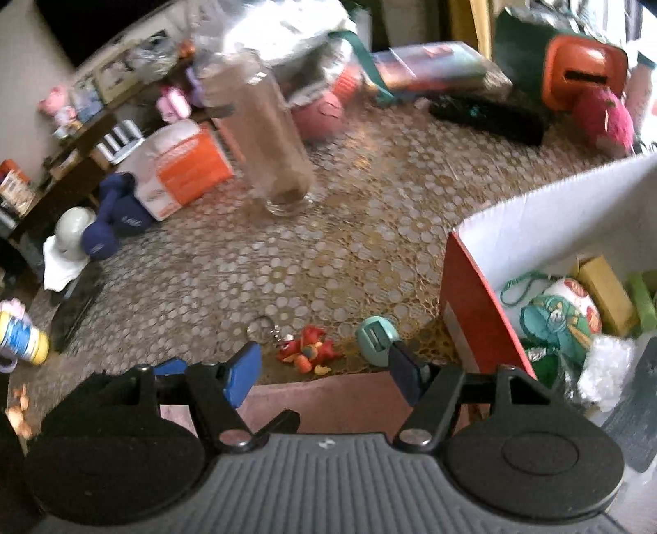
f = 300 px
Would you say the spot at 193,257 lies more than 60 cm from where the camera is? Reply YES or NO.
NO
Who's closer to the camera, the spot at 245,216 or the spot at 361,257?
the spot at 361,257
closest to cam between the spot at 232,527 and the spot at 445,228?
the spot at 232,527
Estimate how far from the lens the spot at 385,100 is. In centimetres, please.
approximately 39.6 cm
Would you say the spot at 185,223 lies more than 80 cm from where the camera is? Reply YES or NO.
NO
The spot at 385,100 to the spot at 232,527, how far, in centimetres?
approximately 47.8 cm
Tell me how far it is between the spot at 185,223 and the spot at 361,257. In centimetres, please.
approximately 25.0 cm
